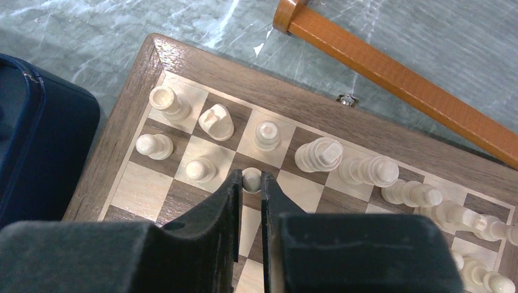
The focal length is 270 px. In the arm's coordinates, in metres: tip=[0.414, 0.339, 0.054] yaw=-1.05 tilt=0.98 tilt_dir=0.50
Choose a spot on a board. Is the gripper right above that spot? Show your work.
Board: at (134, 187)
Going straight down, the gripper lands at: (253, 178)
Error right in the picture ≈ -0.075 m
Error up in the picture ≈ -0.006 m
Picture right, in the arm's axes = (cos(yaw), sin(yaw)) = (cos(-1.05), sin(-1.05)) = (0.498, -0.867)
Picture up, in the arm's axes = (-sin(yaw), cos(yaw)) = (0.867, 0.498)
Move = error right * picture right + error up * picture up = -0.075 * (0.498, -0.867) + (-0.006) * (0.867, 0.498) = (-0.043, 0.062) m
Target = tip + move = (0.414, 0.339) + (-0.043, 0.062) = (0.371, 0.401) m
Length of the move = sqrt((-0.043)^2 + 0.062^2) = 0.075 m
Lined up (within 0.02 m)? 0.075 >= 0.02, so no
